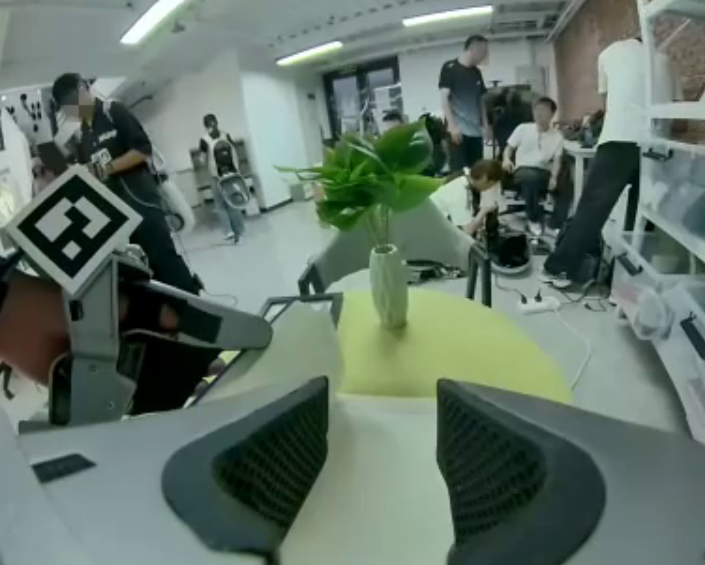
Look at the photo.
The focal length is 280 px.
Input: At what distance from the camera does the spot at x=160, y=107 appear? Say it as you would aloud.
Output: Four hundred twenty-one centimetres
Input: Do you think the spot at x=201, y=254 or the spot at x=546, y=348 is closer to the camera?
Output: The spot at x=546, y=348
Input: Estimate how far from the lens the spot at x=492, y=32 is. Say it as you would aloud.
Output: Three hundred twenty-five centimetres
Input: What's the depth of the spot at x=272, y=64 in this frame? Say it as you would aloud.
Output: Three hundred ninety-five centimetres
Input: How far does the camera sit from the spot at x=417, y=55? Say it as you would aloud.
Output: Three hundred eighty-nine centimetres
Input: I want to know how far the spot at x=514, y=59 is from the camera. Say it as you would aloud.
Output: Three hundred forty-two centimetres
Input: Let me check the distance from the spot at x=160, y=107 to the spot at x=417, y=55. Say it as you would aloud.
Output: Four hundred eighty-seven centimetres
